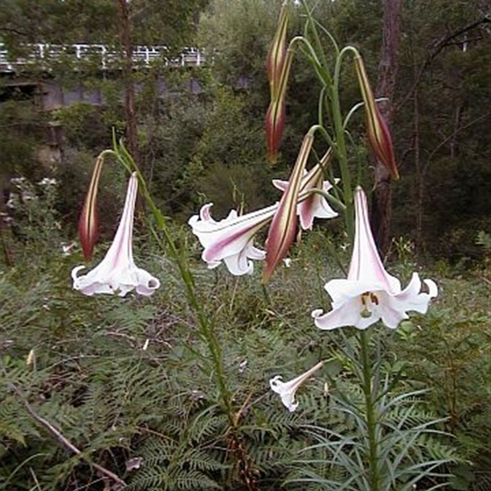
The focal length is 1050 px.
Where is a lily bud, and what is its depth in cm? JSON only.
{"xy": [286, 213], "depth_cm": 105.9}
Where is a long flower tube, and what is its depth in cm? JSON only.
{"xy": [248, 224], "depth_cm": 113.2}
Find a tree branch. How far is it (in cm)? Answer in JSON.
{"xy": [64, 438], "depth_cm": 147.0}
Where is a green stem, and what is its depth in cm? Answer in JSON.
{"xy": [186, 281], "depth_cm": 133.1}
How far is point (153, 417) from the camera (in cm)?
151.5
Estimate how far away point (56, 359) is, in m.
1.711
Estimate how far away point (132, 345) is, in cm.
174.1
